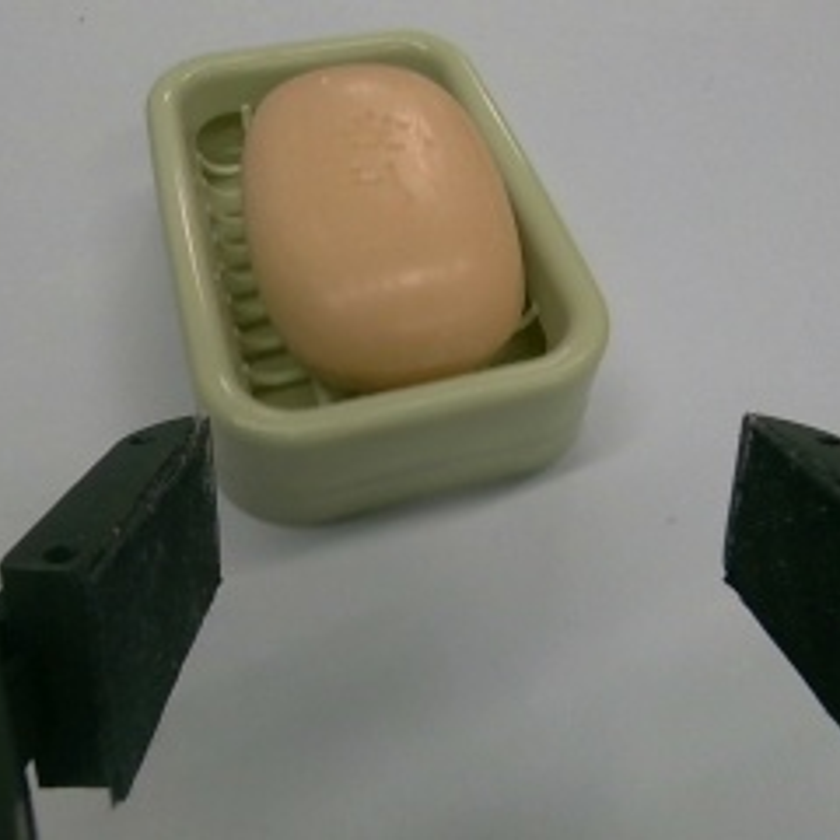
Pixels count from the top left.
The width across the peach-coloured soap bar works out to 5.4 cm.
The z-distance from the camera to the green soap dish is 14.3 cm.
The camera is separated from the peach-coloured soap bar by 14.9 cm.
